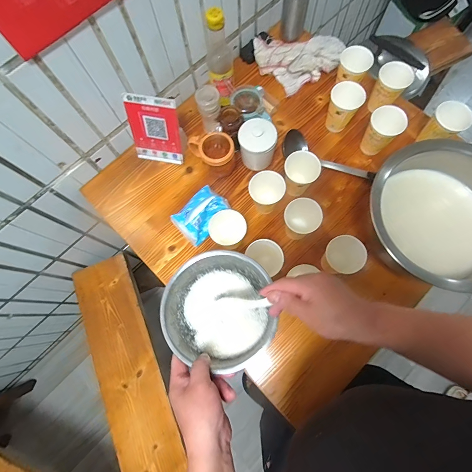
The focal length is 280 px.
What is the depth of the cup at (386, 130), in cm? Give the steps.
Edge pixels: (360, 149), (405, 112)
Actual span ≈ 14.1 cm
Apparent span = sqrt((405 - 360)^2 + (149 - 112)^2) = 58 px
Distance = focal length * actual span / apparent span = 280 * 14.1 / 58 = 68.1 cm
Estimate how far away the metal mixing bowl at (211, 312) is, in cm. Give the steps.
Edge pixels: (218, 250), (218, 375)
Actual span ≈ 20.2 cm
Apparent span = 375 - 250 = 125 px
Distance = focal length * actual span / apparent span = 280 * 20.2 / 125 = 45.2 cm
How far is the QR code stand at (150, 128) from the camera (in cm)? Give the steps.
Edge pixels: (124, 94), (182, 163)
Actual span ≈ 22.0 cm
Apparent span = sqrt((182 - 124)^2 + (163 - 94)^2) = 90 px
Distance = focal length * actual span / apparent span = 280 * 22.0 / 90 = 68.4 cm
